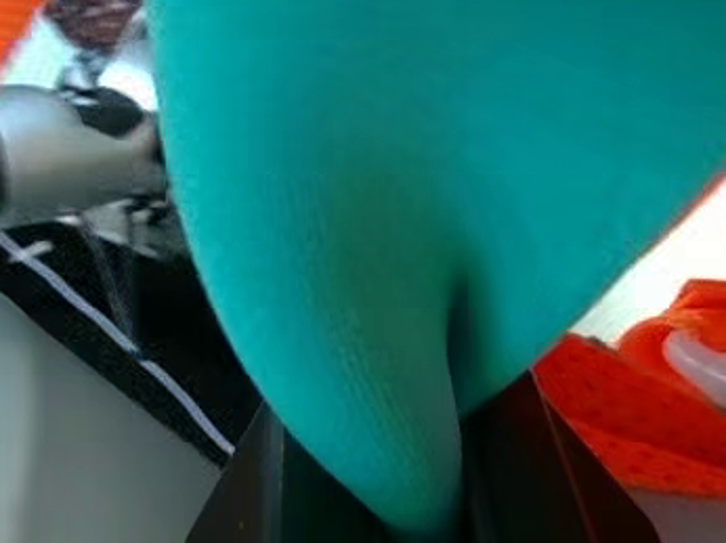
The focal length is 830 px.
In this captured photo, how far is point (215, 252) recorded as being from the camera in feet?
0.196

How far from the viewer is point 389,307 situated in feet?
0.204

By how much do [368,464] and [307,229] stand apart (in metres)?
0.019

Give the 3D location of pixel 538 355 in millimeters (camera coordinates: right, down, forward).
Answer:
(15, 7, 73)

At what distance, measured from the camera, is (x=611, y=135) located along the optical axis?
65 mm

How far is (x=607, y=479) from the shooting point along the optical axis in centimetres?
6.8

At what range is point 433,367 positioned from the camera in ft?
0.212

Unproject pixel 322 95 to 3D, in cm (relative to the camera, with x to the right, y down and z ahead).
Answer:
(-0.3, -1.2, 5.8)

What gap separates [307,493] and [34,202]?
0.391 m

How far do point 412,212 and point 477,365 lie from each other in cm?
1.7

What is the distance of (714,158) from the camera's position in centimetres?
6.7

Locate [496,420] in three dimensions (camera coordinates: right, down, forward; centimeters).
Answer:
(1.1, 1.2, 7.0)

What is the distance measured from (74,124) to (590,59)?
413 mm

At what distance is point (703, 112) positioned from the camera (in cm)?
6.6

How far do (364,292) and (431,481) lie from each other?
0.017 m

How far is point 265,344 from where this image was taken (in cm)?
6.1

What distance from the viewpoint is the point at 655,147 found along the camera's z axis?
66 millimetres

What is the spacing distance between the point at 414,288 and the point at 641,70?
0.078ft
